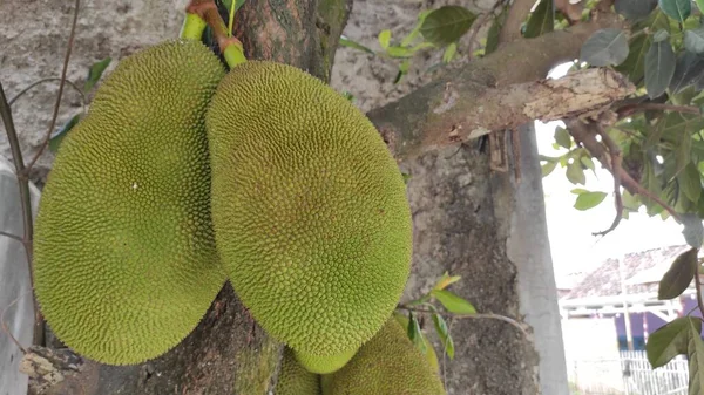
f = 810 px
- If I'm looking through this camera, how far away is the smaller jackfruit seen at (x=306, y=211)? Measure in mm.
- I'd estimate 809 millimetres.
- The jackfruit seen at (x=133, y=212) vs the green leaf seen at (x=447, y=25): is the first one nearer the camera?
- Yes.
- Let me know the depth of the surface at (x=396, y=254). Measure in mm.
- Estimated at 831 millimetres.
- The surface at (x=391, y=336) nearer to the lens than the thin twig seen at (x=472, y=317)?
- Yes.
